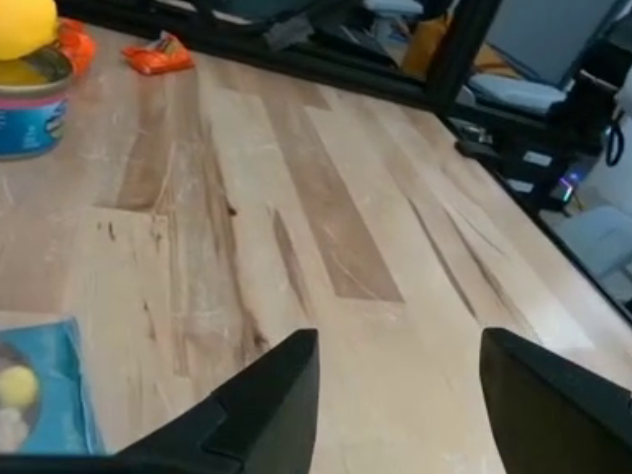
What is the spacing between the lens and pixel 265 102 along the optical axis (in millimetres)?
493

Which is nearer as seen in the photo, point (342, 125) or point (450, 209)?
point (450, 209)

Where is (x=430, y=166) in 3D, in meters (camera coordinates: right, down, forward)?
(0.108, -0.066, 0.497)

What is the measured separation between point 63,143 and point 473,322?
0.269 meters

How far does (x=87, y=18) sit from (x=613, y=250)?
0.649 metres

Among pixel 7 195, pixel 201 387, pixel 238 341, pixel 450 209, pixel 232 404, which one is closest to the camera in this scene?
pixel 232 404

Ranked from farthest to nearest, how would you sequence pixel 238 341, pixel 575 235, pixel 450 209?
pixel 575 235
pixel 450 209
pixel 238 341

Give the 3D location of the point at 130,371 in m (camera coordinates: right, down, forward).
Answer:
(-0.073, 0.053, 0.209)

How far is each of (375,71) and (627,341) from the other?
16.27 inches

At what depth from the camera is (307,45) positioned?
612mm

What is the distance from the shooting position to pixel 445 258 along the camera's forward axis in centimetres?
36.4

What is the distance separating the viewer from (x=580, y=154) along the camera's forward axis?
0.726 m

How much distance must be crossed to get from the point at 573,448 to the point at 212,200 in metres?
0.285

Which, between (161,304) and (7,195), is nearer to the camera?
(161,304)

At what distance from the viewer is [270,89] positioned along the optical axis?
52.5 cm

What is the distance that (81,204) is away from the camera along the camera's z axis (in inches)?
11.29

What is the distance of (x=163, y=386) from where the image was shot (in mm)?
209

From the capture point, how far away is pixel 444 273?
1.138ft

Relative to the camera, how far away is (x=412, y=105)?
0.631 meters

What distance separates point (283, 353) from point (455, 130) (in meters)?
0.573

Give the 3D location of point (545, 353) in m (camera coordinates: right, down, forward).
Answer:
(0.038, 0.019, 0.086)

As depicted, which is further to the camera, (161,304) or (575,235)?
(575,235)

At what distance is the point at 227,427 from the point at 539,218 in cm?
47.2
